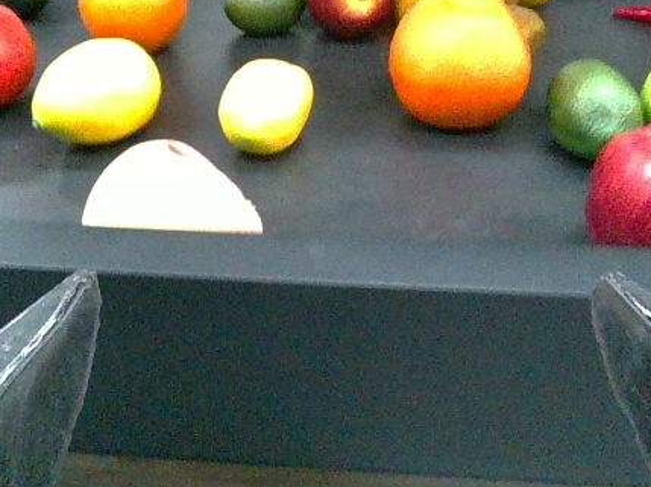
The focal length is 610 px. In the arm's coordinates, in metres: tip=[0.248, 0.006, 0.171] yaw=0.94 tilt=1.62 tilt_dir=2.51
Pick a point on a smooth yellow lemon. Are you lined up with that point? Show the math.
Smooth yellow lemon: pixel (264, 105)
Spot straight below the gripper: below the picture
Error right in the picture ~ -0.028 m
Error up in the picture ~ 0.277 m
Picture right, in the arm's axes = (cos(yaw), sin(yaw)) = (cos(0.94), sin(0.94)) = (0.590, 0.808)
Picture up, in the arm's axes = (-sin(yaw), cos(yaw)) = (-0.808, 0.590)
Move = error right * picture right + error up * picture up = -0.028 * (0.590, 0.808) + 0.277 * (-0.808, 0.590) = (-0.240, 0.141) m
Target = tip + move = (0.248, 0.006) + (-0.240, 0.141) = (0.008, 0.147) m
Length of the move = sqrt((-0.240)**2 + 0.141**2) = 0.278 m
Lined up (within 0.02 m)? 0.278 >= 0.02, so no
